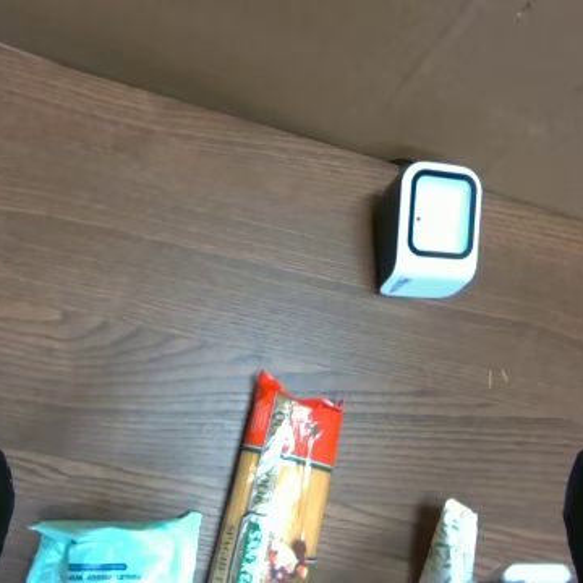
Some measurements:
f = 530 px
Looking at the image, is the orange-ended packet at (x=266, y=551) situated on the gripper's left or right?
Left.
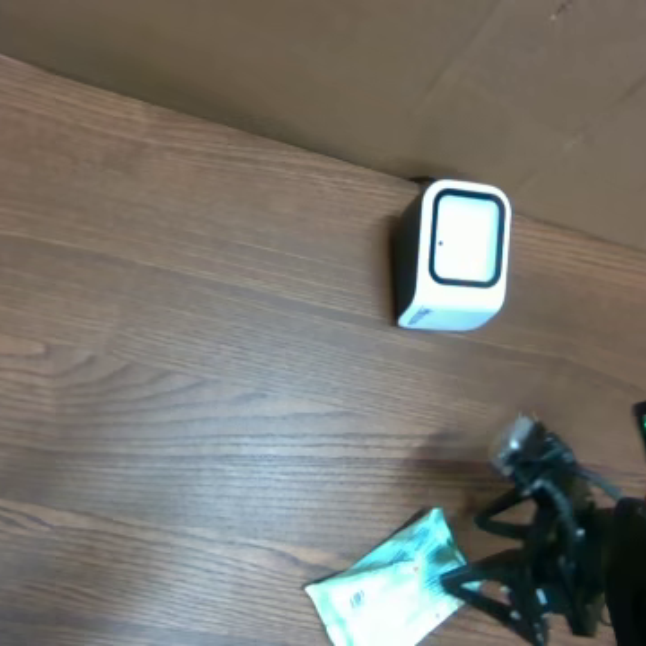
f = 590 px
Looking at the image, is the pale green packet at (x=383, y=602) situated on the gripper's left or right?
Right.
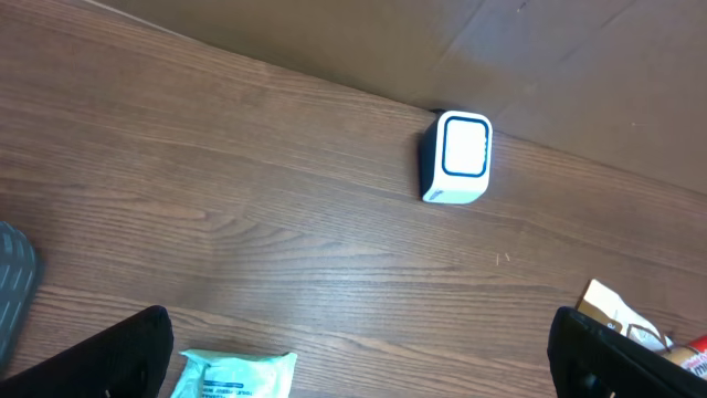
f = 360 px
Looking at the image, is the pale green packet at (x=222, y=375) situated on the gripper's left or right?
Left.
